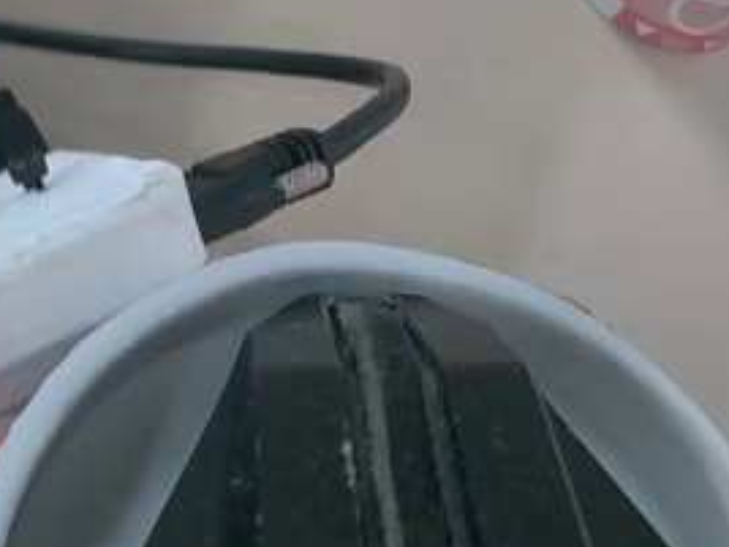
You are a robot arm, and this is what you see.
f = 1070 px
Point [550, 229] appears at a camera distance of 297 millimetres.
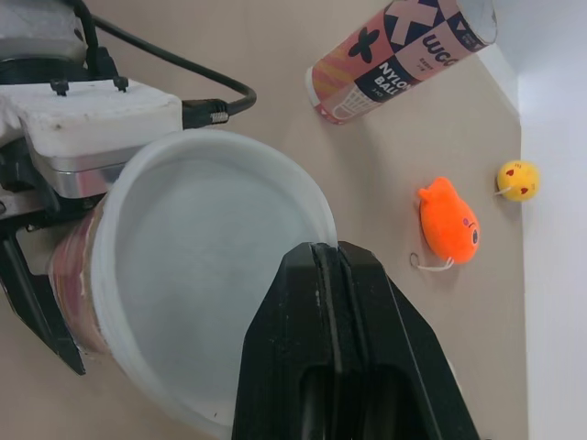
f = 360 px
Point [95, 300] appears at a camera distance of 67 millimetres.
